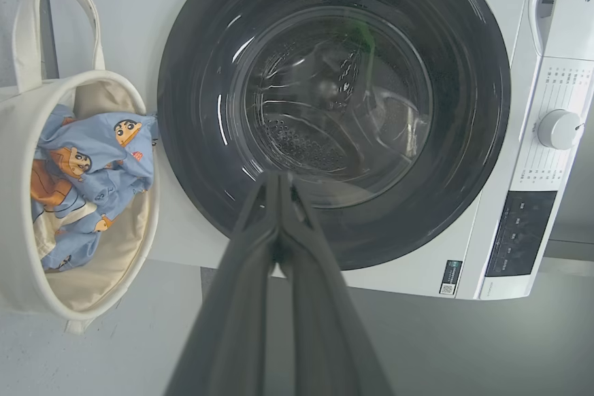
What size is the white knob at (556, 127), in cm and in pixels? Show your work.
Actual size ≈ 6.2 cm
Edges: (540, 123), (580, 134)
Apparent size = √((580 - 540)² + (134 - 123)²) = 41 px
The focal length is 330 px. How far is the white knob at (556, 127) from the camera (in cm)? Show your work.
Distance from the camera = focal length × actual size / apparent size = 330 × 6.2 / 41 = 49.9 cm
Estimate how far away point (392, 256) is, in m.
0.558
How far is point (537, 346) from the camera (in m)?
1.302
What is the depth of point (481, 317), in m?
1.310
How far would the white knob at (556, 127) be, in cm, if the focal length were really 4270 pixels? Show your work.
Distance from the camera = focal length × actual size / apparent size = 4270 × 6.2 / 41 = 645.7 cm
